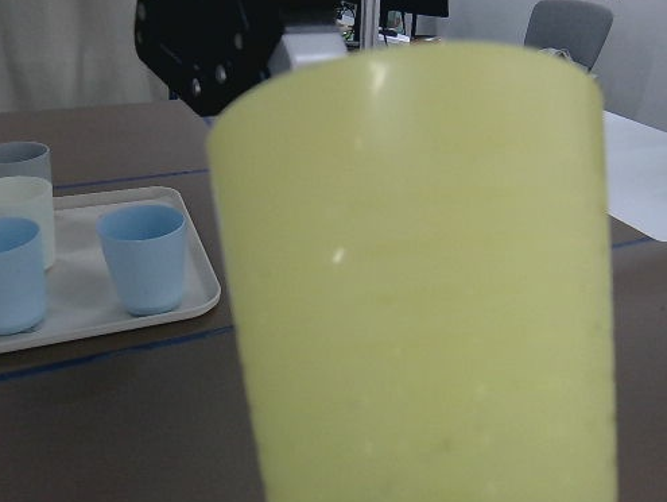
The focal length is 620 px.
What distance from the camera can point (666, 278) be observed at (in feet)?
2.16

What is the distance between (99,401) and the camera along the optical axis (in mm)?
479

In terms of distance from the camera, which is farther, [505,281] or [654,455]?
[654,455]

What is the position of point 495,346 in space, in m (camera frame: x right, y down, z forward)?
(0.035, 0.021, 0.134)

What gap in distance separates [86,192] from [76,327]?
32.4 cm

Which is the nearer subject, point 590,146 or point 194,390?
point 590,146

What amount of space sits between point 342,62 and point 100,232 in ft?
1.52

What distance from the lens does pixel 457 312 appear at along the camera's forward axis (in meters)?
0.13

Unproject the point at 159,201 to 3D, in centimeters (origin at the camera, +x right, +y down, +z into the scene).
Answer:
(-22.3, -6.3, 81.0)

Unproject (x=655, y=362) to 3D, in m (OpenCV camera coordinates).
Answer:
(0.280, 0.097, 0.529)

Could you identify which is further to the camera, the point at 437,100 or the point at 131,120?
the point at 131,120

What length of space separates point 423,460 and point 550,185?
68 mm

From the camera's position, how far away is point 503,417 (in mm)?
134

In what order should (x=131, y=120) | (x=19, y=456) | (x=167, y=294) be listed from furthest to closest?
(x=131, y=120) > (x=167, y=294) > (x=19, y=456)

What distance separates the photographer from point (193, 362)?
1.714 ft

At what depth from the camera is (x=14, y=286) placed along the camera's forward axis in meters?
0.53

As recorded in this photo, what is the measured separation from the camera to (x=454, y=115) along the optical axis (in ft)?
0.44

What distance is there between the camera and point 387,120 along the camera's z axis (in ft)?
0.44

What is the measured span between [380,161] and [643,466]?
0.40 metres

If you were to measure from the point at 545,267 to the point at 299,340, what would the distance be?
0.06 metres

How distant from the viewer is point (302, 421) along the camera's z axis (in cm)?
14.4

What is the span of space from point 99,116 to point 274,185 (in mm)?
1100

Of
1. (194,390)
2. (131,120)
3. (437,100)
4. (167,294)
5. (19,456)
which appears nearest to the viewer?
(437,100)
